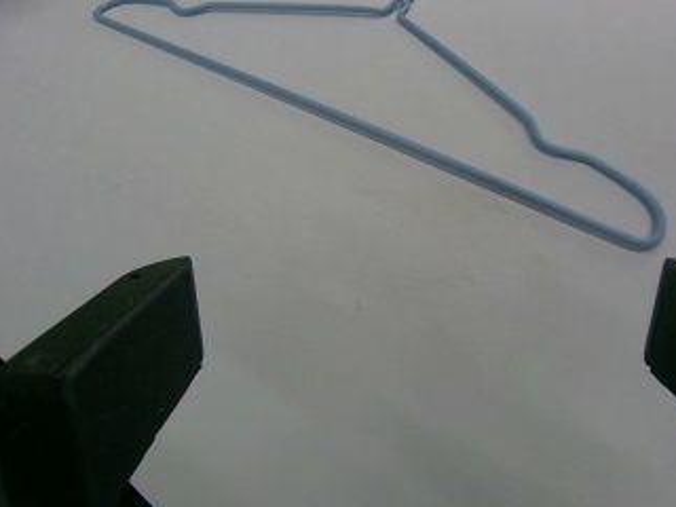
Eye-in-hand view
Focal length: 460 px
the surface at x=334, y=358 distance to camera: 182 millimeters
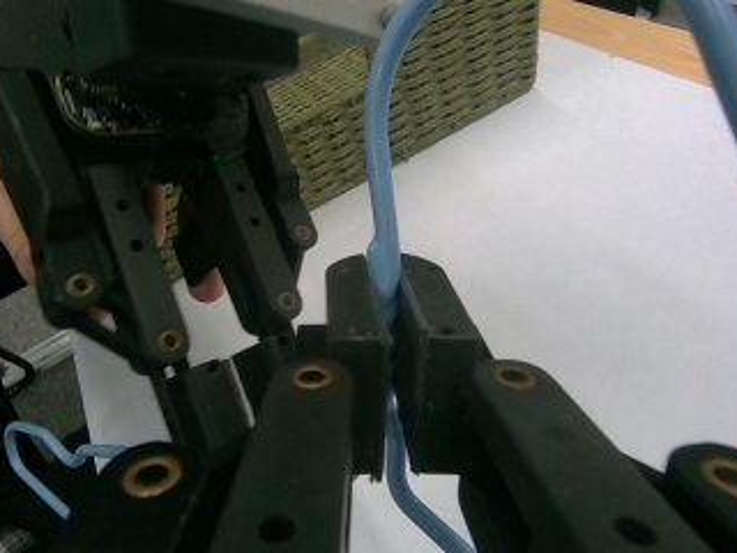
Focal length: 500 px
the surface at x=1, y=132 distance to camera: 112 millimeters
